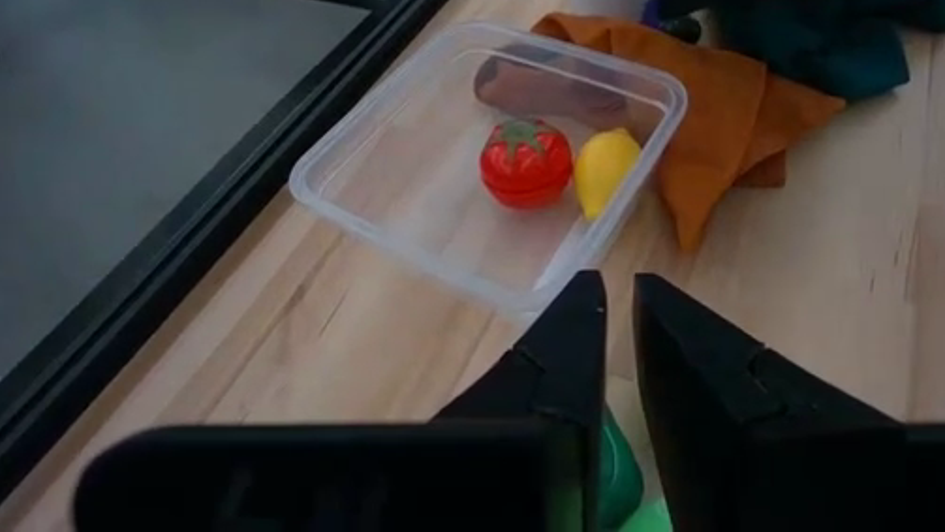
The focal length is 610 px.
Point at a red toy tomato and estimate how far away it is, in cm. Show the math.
Location: (528, 153)
Endpoints: (480, 164), (572, 164)
Span in pixels = 572 − 480 = 92 px
Actual span ≈ 5.2 cm
Distance from the camera = focal length × actual span ÷ span in pixels = 610 × 5.2 ÷ 92 = 34.5 cm
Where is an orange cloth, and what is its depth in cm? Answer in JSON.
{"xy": [754, 111], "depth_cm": 35.3}
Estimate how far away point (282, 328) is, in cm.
34.1
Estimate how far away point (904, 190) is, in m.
0.36
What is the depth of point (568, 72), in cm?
38.1
